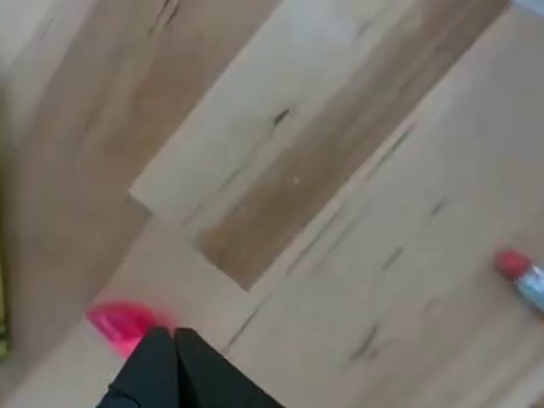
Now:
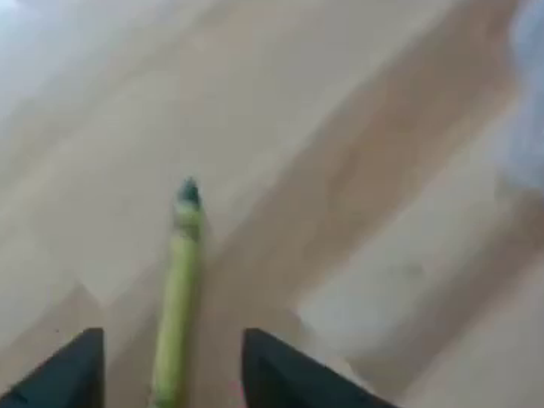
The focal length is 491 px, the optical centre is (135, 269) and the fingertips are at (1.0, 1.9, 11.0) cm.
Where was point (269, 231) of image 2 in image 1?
[87, 83]
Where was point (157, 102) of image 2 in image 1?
out of view
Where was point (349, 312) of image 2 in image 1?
[194, 179]
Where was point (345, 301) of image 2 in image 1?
[189, 165]
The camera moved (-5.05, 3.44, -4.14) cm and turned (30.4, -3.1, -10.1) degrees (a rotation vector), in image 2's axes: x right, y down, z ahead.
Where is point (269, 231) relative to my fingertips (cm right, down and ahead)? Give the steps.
In image 1: (87, 83)
Lens distortion: small
Without the rotation = (87, 83) rotated by (-30.4, 3.1, 10.1) degrees = (125, 349)
Shift in x = 125 - 269 = -144 px
Pixels from centre = 125 - 135 = -10 px
Depth = (focal length · move right - pixels from centre · move ahead) / shift = (491 · (-5.05) - (-10) · (-4.14)) / (-144) = (-2479.55 - 41.4) / (-144) = -2520.95 / (-144) = 17.5 cm
Right of the camera = (x - centre x) · depth / focal length = (269 - 135) · 17.5 / 491 = 4.8 cm
Down from the camera = (y - centre y) · depth / focal length = (231 - 269) · 17.5 / 491 = -1.4 cm
From the fingertips = (right, down, depth) - fingertips = (4.8, -1.4, 17.5) - (1.0, 1.9, 11.0) = (3.8, -3.3, 6.5) cm
Between the fingers? no
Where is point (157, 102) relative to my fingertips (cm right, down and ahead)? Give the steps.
In image 1: out of view, so can't triangulate
Depth ≈ 19.5 cm
Right of the camera = (x - centre x) · depth / focal length = (157 - 135) · 19.5 / 491 = 0.9 cm
Down from the camera = (y - centre y) · depth / focal length = (102 - 269) · 19.5 / 491 = -6.6 cm
From the fingertips = (right, down, depth) - fingertips = (0.9, -6.6, 19.5) - (1.0, 1.9, 11.0) = (-0.1, -8.5, 8.5) cm
Between the fingers? no
